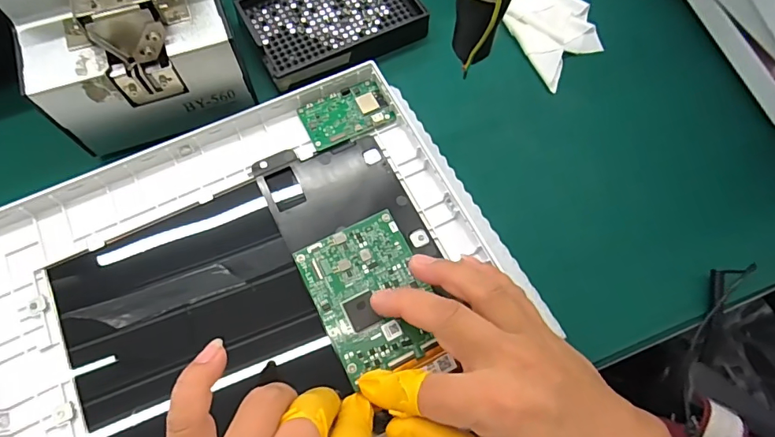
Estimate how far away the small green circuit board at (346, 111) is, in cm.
34.1
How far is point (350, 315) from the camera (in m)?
0.285
